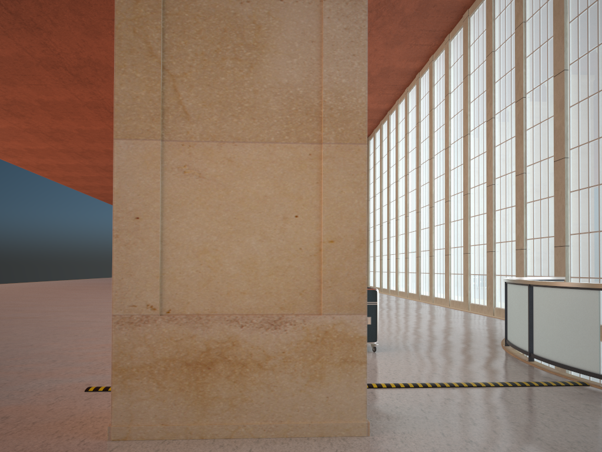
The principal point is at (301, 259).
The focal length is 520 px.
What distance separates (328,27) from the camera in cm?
632

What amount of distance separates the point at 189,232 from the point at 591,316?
722cm

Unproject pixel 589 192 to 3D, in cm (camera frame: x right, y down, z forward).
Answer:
(1070, -252, 1927)

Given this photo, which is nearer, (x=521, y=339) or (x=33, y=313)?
(x=521, y=339)

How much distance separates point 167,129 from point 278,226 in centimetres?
176

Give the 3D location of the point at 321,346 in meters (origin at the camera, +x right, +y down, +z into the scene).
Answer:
(0.25, 1.03, 6.25)

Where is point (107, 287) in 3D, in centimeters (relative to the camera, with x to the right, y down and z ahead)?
(-2000, 282, 5370)

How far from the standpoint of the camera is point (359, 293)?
629cm

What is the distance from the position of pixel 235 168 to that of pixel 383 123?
49561mm

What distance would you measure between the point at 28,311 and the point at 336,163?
73.5ft

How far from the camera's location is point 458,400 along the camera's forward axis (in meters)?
7.96

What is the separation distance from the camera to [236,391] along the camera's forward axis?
618cm

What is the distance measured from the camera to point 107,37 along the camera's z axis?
34.6m

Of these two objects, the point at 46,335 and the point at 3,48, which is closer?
the point at 46,335

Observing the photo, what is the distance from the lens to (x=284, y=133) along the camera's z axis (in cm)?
629

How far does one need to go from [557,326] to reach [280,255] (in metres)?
6.64

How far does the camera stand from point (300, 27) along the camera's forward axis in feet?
20.8

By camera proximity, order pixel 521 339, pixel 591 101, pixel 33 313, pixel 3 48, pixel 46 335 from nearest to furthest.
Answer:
pixel 521 339 < pixel 46 335 < pixel 591 101 < pixel 33 313 < pixel 3 48

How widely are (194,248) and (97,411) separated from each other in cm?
295

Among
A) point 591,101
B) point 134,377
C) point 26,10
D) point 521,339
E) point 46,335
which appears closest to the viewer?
point 134,377

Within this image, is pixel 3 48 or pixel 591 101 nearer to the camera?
pixel 591 101

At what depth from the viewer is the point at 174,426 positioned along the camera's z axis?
20.0 ft

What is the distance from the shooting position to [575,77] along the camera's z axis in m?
20.2
